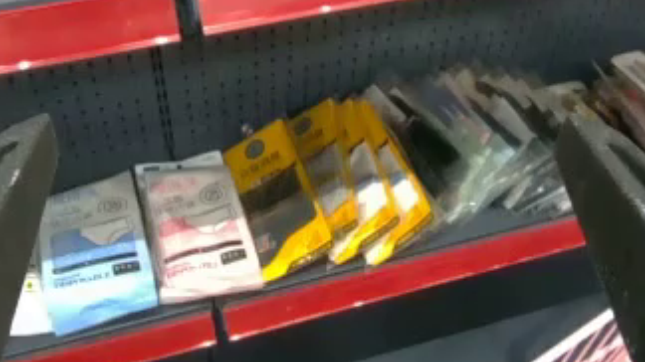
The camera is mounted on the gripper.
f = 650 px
The spot at (263,261) sits 30.4 inches from the camera.
The spot at (452,22) sits 38.2 inches from the camera.
The spot at (522,2) sits 39.2 inches from the camera.
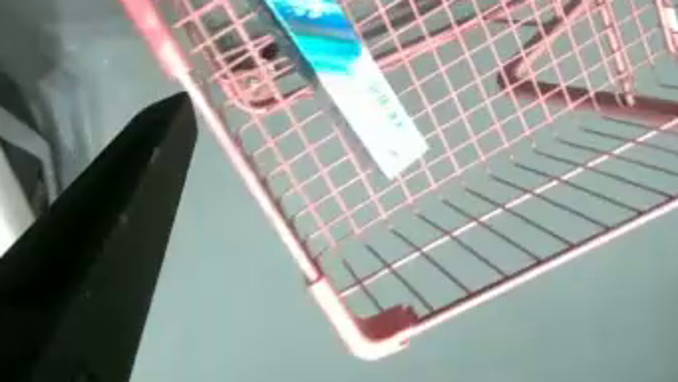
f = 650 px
The spot at (78,64) sits 39.8 inches from the camera.
The spot at (261,341) sits 51.5 inches from the camera.
The spot at (649,313) sits 60.6 inches from the camera.
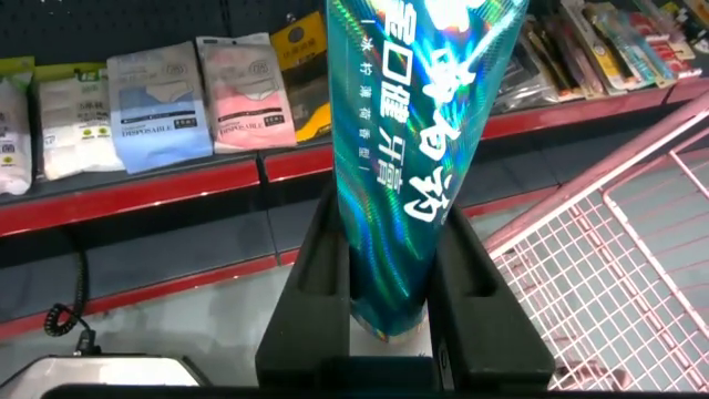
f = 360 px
The spot at (149,94) sits 20.6 inches from the camera.
The spot at (685,70) sits 31.4 inches from the camera.
The spot at (232,317) sits 35.0 inches from the camera.
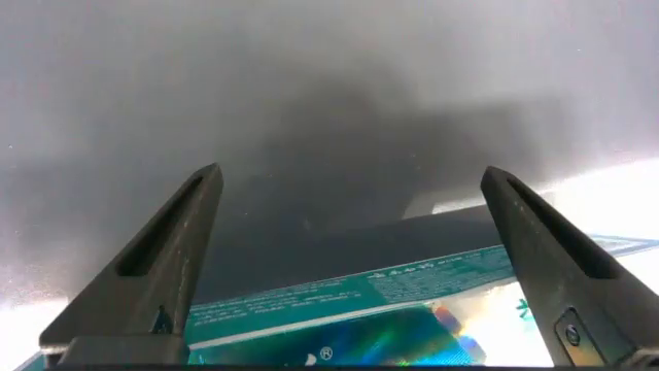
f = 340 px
The spot at (368,230) sits 6.0 inches from the camera.
The spot at (566,184) sits 6.7 inches from the camera.
The spot at (506,86) sits 6.6 inches from the camera.
